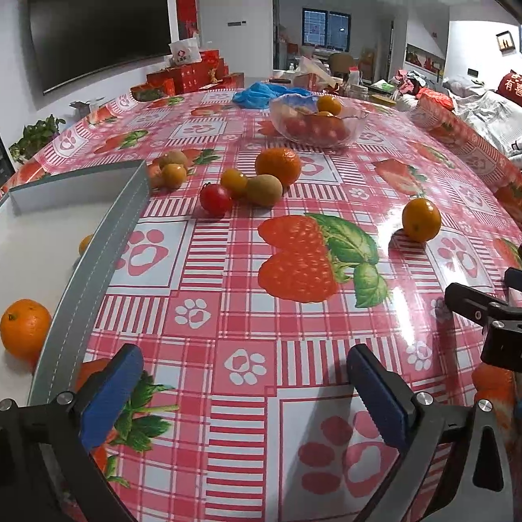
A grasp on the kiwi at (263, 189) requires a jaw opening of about 0.03 m.
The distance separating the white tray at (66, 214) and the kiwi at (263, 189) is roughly 0.19 m.
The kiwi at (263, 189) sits 0.18 m from the camera.
